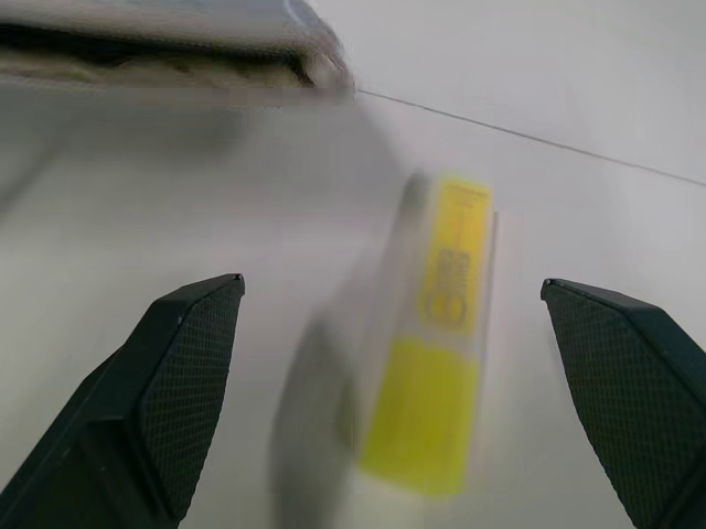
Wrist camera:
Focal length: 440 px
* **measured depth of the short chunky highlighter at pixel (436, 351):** 0.13 m
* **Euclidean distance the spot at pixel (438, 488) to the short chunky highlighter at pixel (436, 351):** 0.04 m
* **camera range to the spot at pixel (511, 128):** 0.22 m
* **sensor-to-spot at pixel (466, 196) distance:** 0.18 m
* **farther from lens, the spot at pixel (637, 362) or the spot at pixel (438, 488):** the spot at pixel (438, 488)
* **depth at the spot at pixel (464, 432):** 0.12 m
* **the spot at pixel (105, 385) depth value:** 0.06 m
